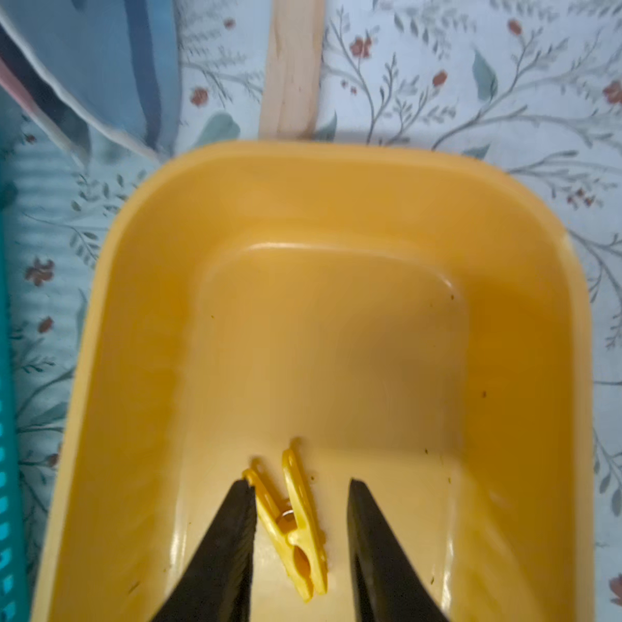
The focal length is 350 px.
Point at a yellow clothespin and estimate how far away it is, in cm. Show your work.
Position in the image: (290, 523)
Opposite edges: (270, 535), (315, 518)
Size in the image = √((315 − 270)² + (535 − 518)²) = 48 px
True size ≈ 2.2 cm
Distance = focal length × true size / size in the image = 350 × 2.2 / 48 = 16.0 cm
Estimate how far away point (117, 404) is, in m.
0.132
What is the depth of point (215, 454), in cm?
17.2
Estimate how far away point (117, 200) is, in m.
0.199
